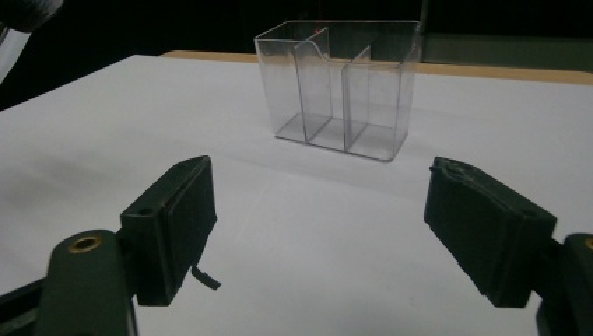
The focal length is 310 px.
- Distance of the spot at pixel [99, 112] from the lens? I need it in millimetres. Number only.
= 432
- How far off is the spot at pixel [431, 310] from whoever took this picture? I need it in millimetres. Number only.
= 162
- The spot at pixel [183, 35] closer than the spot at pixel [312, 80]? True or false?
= False
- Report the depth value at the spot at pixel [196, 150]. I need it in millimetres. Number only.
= 321
